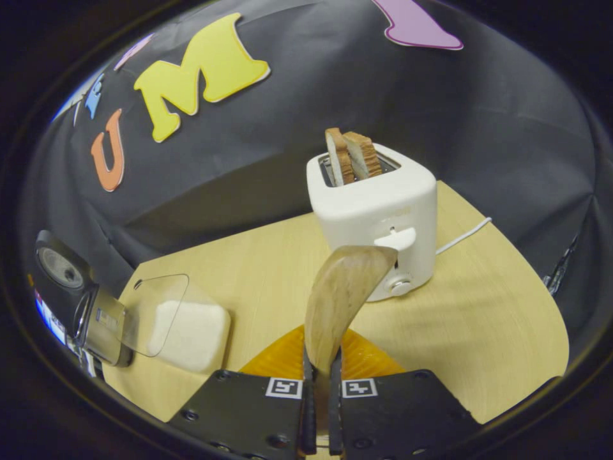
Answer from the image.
Between the surface at (287,99) and the surface at (341,374), how far is it in centimetres?
40.4

I'd like the distance from the camera to the surface at (341,374). (Unit: centimetres)
7.3

The surface at (163,182) is how far from the camera in centimetres?
45.9

Which one is more in the foreground, the surface at (447,363) or the surface at (281,299)?
surface at (447,363)

What is the depth value of the surface at (287,99) in centimetres?
29.9

